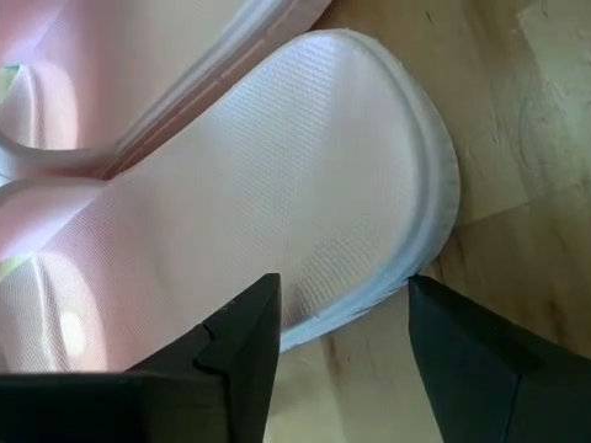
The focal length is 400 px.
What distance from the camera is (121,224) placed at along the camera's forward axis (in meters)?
0.170

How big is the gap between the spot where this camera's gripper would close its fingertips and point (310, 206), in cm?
2.8

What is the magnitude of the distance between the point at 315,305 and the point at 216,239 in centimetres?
4.7

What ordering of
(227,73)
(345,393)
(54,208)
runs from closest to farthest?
(345,393) → (227,73) → (54,208)

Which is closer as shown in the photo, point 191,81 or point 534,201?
point 534,201

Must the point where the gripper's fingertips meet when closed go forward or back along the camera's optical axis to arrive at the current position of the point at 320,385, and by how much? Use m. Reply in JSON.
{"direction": "forward", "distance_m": 0.025}

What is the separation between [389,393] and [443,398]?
1.61 inches

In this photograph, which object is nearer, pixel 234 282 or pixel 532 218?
pixel 532 218

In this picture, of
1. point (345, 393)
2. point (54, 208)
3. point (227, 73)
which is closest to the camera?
point (345, 393)

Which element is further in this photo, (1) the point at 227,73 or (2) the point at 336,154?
(1) the point at 227,73

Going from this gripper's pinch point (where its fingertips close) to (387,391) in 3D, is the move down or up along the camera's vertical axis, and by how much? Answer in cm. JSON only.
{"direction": "down", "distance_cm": 3.2}

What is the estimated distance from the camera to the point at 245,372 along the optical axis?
6.6 centimetres

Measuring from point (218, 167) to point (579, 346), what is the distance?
11.9 cm

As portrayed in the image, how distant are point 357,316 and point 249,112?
0.077 metres

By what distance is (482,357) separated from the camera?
0.220ft

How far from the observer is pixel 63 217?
0.188 m

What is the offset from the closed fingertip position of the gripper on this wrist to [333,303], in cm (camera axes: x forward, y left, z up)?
(0.1, 0.5, -0.3)

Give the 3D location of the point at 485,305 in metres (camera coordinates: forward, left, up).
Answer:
(0.105, -0.052, -0.023)

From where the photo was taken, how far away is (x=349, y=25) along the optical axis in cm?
13.8

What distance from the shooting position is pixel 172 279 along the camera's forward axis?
15.1 cm

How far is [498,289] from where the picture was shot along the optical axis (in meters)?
0.104

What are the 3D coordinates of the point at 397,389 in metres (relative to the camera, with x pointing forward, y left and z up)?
(0.118, -0.031, -0.051)

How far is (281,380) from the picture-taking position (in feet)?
0.472

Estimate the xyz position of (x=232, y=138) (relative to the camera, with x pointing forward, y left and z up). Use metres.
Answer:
(0.139, 0.022, 0.029)

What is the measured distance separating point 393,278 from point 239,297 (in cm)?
4.2

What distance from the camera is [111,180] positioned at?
178mm

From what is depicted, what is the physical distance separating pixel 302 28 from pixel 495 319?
11.5cm
